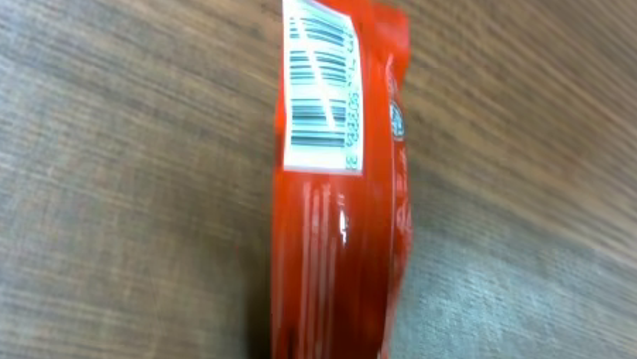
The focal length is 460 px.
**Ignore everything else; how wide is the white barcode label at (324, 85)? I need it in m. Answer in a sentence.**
From the image, the width of the white barcode label at (324, 85) is estimated at 0.015 m.

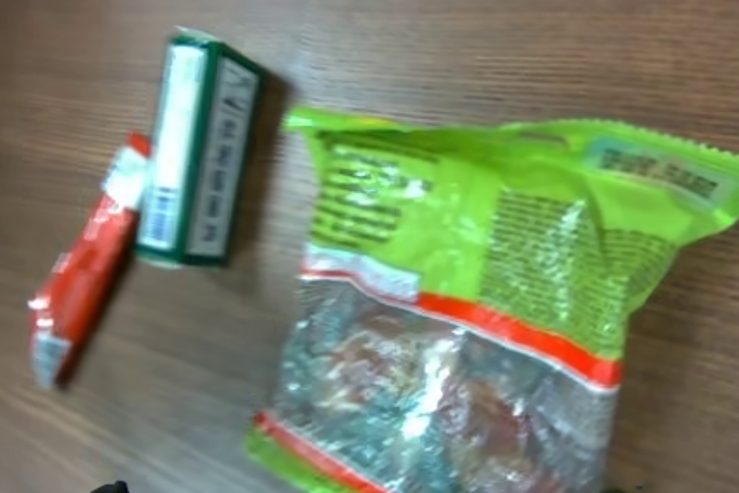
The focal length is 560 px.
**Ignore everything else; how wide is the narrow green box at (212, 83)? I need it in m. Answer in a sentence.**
From the image, the width of the narrow green box at (212, 83) is estimated at 0.039 m.

